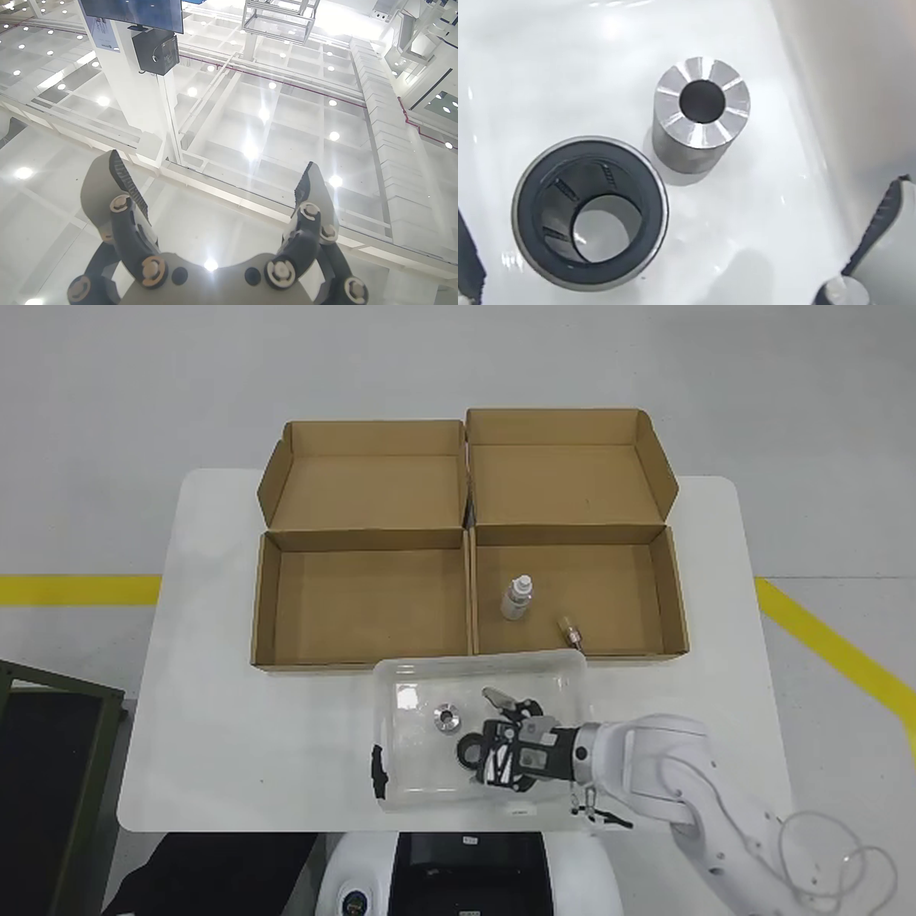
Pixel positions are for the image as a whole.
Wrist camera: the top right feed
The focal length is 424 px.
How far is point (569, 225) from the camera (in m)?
0.19
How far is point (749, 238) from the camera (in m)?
0.21
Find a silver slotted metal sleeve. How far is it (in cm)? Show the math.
Position in the image: (702, 111)
Edges: (653, 113), (749, 117)
Apparent size = sqrt((749 - 653)**2 + (117 - 113)**2) = 96 px
Actual size ~ 3.7 cm
Distance = focal length * actual size / apparent size = 424 * 3.7 / 96 = 16.3 cm
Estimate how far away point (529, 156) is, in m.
0.21
